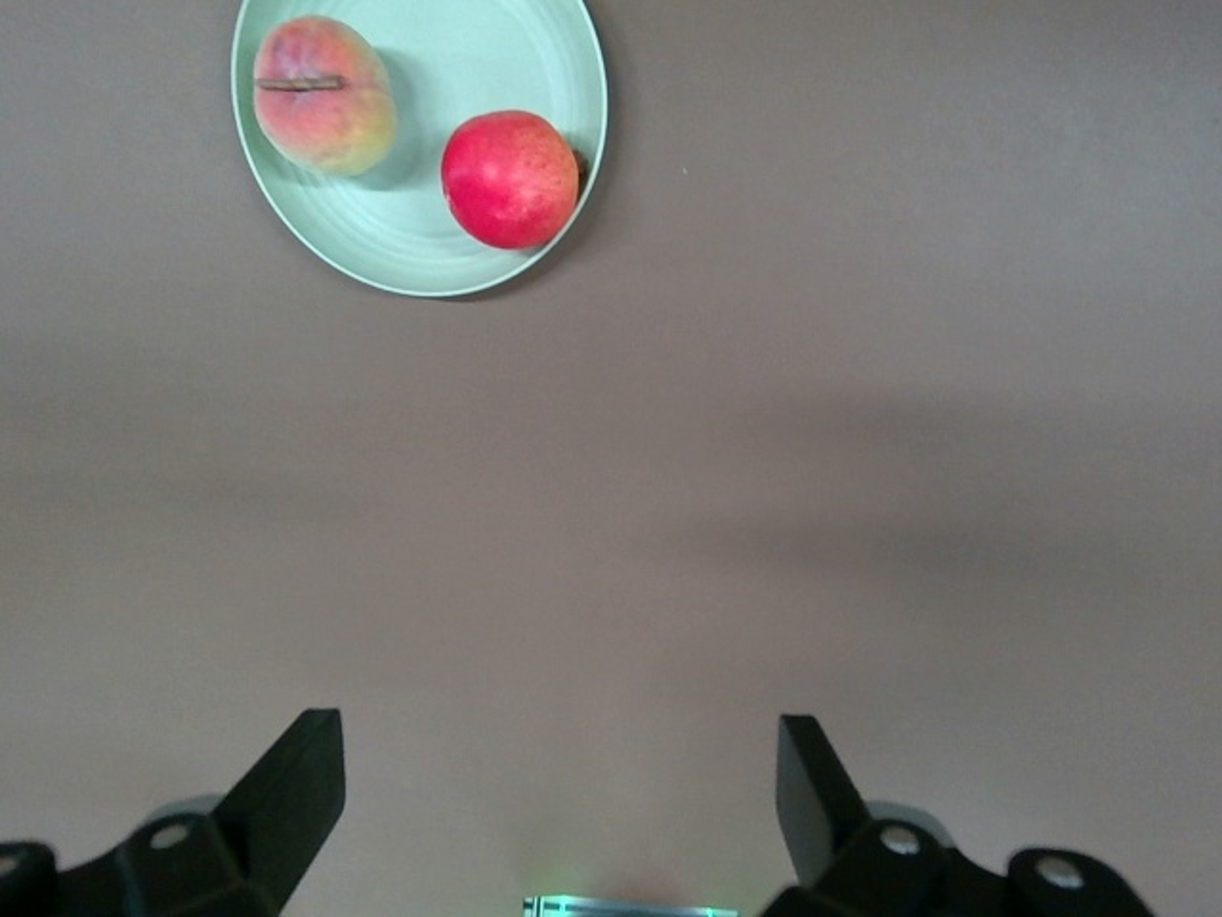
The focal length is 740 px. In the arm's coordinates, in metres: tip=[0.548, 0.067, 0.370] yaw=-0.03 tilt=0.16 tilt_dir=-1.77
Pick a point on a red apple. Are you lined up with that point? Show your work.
Red apple: pixel (510, 176)
Where the gripper would land: (609, 402)
Gap right in the picture ≈ -0.053 m
Gap up in the picture ≈ 0.143 m
Picture right, in the arm's axes = (cos(yaw), sin(yaw)) = (cos(-0.03), sin(-0.03)) = (1.000, -0.030)
Picture up, in the arm's axes = (-sin(yaw), cos(yaw)) = (0.030, 1.000)
Move = gap right × picture right + gap up × picture up = -0.053 × (1.000, -0.030) + 0.143 × (0.030, 1.000) = (-0.049, 0.145) m
Target = tip + move = (0.548, 0.067) + (-0.049, 0.145) = (0.499, 0.212) m
Length of the move = √((-0.049)² + 0.145²) = 0.153 m
Lined up (within 0.02 m)? 0.153 ≥ 0.02, so no
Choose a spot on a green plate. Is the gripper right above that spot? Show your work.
Green plate: pixel (464, 58)
Where the gripper would land: (609, 402)
Gap right in the picture ≈ -0.089 m
Gap up in the picture ≈ 0.219 m
Picture right, in the arm's axes = (cos(yaw), sin(yaw)) = (cos(-0.03), sin(-0.03)) = (1.000, -0.030)
Picture up, in the arm's axes = (-sin(yaw), cos(yaw)) = (0.030, 1.000)
Move = gap right × picture right + gap up × picture up = -0.089 × (1.000, -0.030) + 0.219 × (0.030, 1.000) = (-0.082, 0.222) m
Target = tip + move = (0.548, 0.067) + (-0.082, 0.222) = (0.466, 0.289) m
Length of the move = √((-0.082)² + 0.222²) = 0.237 m
Lined up (within 0.02 m)? 0.237 ≥ 0.02, so no
